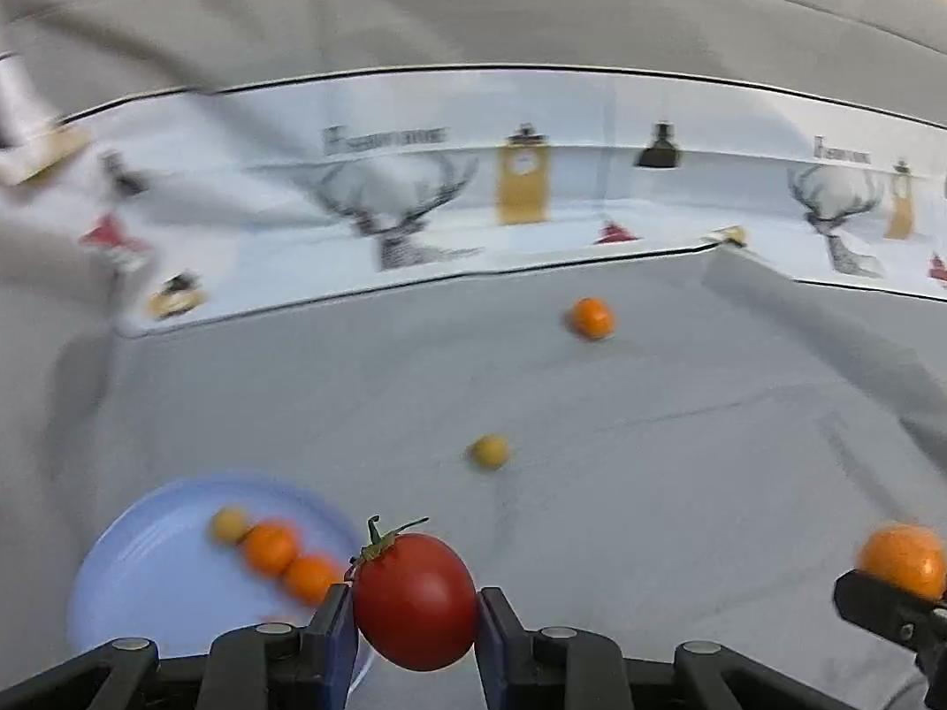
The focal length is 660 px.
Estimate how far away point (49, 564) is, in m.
0.354
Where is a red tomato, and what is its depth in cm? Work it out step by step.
Location: (416, 595)
Edges: (393, 662), (436, 539)
Size in pixels = sqrt((436 - 393)**2 + (662 - 539)**2) = 130 px
Real size ~ 2.9 cm
Depth = focal length * real size / size in pixels = 660 * 2.9 / 130 = 14.7 cm
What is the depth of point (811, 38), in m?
0.599
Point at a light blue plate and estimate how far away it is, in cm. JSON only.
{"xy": [155, 579], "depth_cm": 39.9}
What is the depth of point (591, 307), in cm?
59.1
